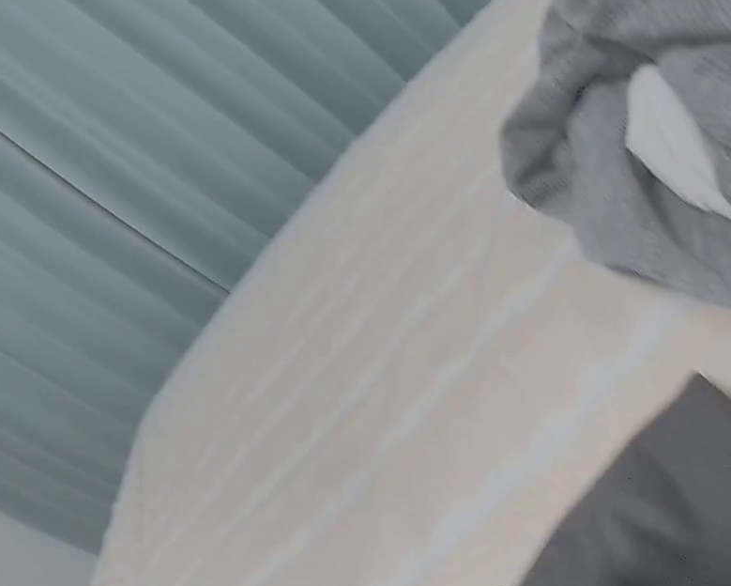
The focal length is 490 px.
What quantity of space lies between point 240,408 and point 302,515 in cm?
26.1

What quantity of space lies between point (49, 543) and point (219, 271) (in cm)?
168.1

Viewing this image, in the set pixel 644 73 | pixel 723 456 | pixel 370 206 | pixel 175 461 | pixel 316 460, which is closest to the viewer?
pixel 723 456

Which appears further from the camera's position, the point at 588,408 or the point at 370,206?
the point at 370,206

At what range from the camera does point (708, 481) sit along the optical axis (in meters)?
0.099

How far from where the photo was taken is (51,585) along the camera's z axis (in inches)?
72.27

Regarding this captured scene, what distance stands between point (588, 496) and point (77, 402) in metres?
1.928

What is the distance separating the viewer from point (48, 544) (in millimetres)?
1957

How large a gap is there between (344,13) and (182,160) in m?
0.566

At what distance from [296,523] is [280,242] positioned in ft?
2.404

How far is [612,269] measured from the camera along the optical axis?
0.189 metres

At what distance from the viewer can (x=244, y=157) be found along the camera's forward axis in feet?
4.333

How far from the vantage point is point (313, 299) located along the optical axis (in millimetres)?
528

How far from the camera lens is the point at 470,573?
0.520 ft

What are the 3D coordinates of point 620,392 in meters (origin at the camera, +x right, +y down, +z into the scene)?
(0.089, 0.034, 0.152)

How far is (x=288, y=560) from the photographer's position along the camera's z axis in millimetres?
268

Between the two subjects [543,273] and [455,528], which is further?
[543,273]

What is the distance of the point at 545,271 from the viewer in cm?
22.8

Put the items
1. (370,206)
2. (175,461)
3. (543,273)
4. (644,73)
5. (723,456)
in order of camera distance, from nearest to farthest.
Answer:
(723,456), (644,73), (543,273), (370,206), (175,461)

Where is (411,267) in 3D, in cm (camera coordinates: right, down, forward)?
(3.4, -1.9, 36.5)

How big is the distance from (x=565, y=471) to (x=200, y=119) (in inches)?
52.47

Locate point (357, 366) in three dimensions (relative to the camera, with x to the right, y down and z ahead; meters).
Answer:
(-0.007, 0.051, 0.342)

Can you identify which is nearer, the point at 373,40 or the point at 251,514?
the point at 251,514
